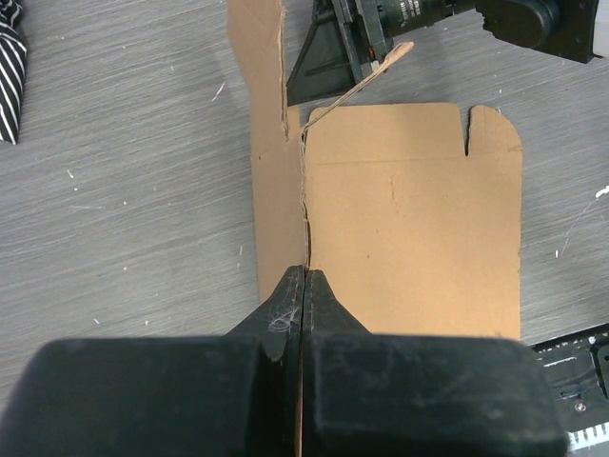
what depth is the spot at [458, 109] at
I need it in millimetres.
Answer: 409 mm.
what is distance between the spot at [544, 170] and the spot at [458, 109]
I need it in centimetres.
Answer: 12.2 cm.
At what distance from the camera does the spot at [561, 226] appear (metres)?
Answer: 0.421 m.
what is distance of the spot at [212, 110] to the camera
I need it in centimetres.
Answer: 40.6 cm.
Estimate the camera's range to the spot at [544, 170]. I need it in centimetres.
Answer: 41.6 cm.
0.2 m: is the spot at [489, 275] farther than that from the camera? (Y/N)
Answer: Y.
